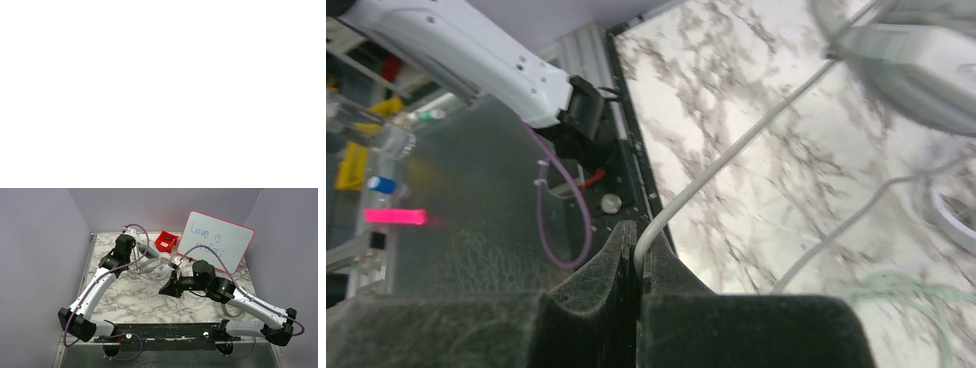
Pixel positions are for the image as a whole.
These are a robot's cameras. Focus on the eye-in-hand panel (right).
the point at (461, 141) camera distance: 69 centimetres
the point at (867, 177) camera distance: 41 centimetres
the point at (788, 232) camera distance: 42 centimetres
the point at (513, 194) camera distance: 59 centimetres
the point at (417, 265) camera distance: 62 centimetres
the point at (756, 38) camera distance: 54 centimetres
